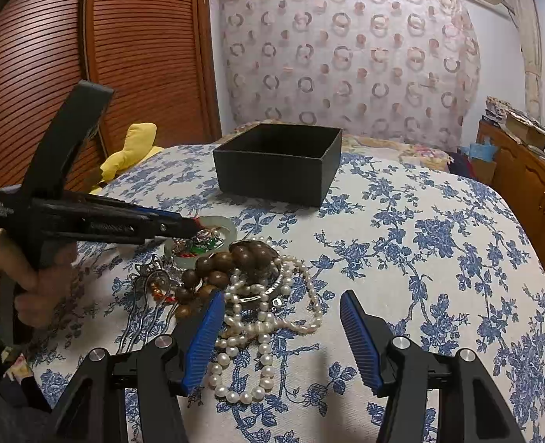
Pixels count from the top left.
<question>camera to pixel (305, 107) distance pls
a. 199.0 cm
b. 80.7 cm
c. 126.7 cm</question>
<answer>a</answer>
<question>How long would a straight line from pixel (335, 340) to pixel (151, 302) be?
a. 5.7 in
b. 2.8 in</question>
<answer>a</answer>
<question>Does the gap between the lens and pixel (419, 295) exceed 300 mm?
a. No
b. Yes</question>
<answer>a</answer>
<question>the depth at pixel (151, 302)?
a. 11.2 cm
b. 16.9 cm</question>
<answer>b</answer>
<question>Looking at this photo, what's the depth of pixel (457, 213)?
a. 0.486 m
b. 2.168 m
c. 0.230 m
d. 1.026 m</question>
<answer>c</answer>
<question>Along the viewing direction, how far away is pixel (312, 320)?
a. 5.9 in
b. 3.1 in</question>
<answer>a</answer>
